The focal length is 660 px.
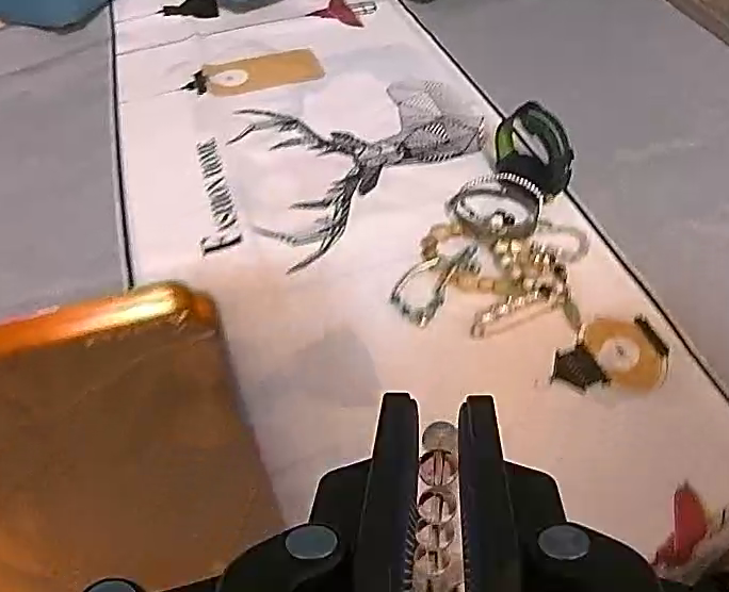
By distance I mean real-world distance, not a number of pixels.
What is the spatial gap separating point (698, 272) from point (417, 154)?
9.16 inches

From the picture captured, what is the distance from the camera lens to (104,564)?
0.299 metres

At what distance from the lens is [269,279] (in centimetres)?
42.1

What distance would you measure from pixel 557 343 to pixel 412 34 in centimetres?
39.1

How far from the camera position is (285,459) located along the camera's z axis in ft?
1.117

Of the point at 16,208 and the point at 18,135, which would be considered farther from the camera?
the point at 18,135

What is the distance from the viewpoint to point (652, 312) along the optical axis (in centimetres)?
40.4

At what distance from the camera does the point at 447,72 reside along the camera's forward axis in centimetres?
58.6

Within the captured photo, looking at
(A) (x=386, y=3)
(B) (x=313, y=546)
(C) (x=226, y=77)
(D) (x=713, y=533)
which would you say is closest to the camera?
(B) (x=313, y=546)

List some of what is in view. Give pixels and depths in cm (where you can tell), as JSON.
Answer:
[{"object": "tray", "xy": [39, 459], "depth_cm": 33.5}, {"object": "stag", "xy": [359, 171], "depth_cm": 49.1}, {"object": "clear crystal bead bracelet", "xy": [439, 528]}]

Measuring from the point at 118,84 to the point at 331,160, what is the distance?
0.243 m

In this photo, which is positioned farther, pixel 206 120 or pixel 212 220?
pixel 206 120

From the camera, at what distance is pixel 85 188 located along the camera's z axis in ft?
1.569

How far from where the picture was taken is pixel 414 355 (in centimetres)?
38.5

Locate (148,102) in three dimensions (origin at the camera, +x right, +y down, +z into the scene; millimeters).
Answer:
(-198, -169, 551)

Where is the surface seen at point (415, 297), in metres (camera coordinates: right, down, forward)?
(0.032, 0.001, 0.413)

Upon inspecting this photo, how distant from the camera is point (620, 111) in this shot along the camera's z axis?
553 millimetres

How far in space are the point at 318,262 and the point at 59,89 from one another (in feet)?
1.146
